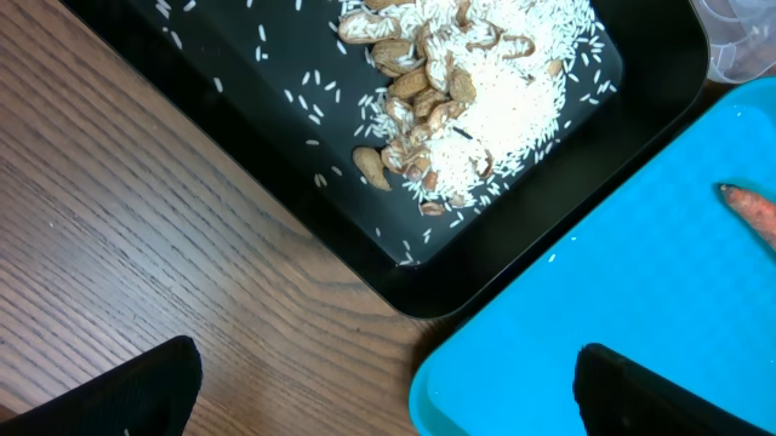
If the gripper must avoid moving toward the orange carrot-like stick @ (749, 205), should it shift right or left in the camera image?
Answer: Left
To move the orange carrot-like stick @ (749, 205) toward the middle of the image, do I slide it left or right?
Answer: Left
